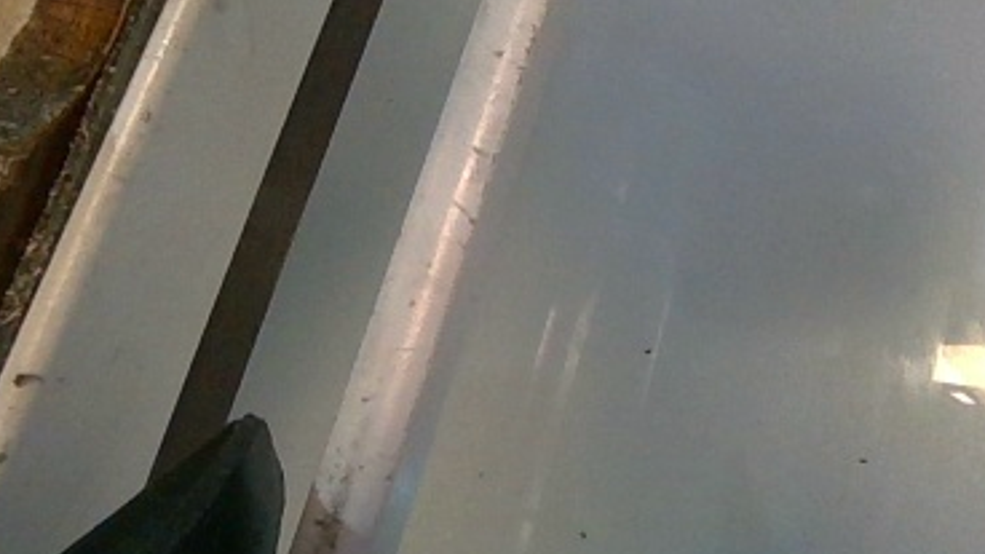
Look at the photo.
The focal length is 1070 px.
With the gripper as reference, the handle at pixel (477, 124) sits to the left.
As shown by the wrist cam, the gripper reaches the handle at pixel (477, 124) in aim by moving up.
